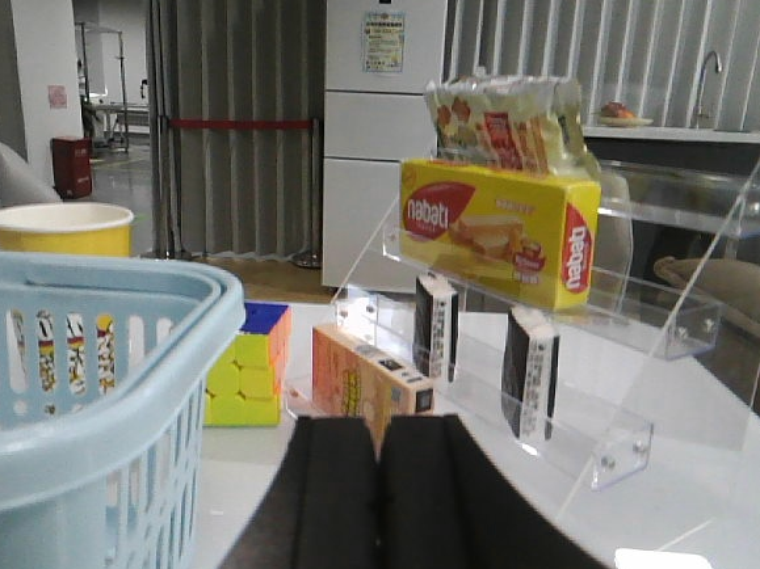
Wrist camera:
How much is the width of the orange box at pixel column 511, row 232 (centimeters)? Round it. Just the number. 9
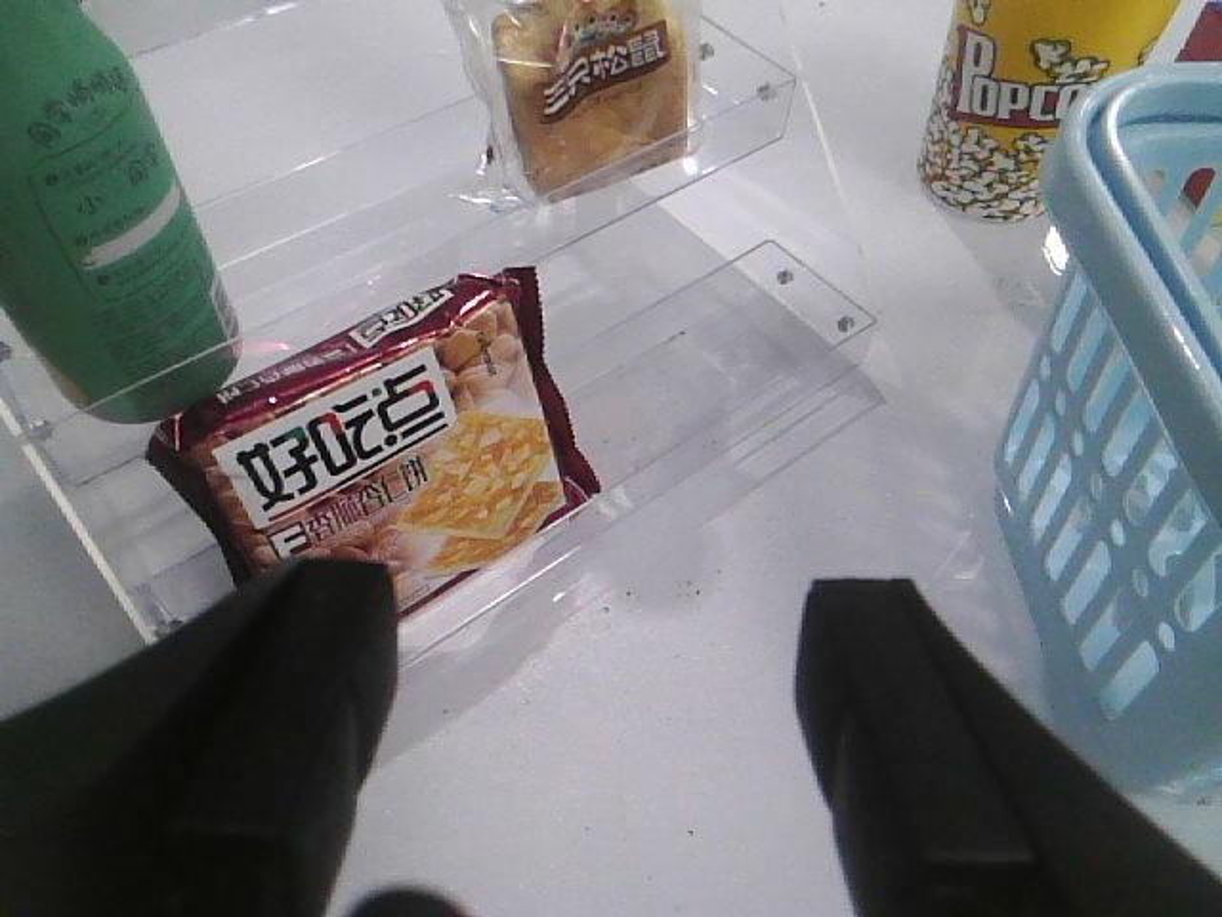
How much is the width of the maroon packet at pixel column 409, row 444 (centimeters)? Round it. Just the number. 14
